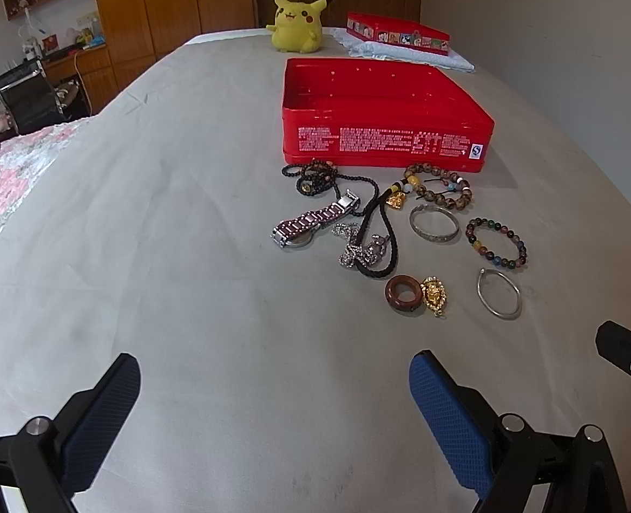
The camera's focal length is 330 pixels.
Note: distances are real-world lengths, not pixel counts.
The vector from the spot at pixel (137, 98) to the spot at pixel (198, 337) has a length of 56.6 centimetres.
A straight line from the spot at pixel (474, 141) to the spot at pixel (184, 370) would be 36.8 centimetres long.
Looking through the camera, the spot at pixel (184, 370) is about 19.6 centimetres away.
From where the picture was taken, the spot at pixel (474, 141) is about 33.7 centimetres away.
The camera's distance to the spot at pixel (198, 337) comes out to 21.4 centimetres.
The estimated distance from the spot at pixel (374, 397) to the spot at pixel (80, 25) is 345.0 centimetres.
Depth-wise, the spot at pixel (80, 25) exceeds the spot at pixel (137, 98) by 132.3 centimetres.
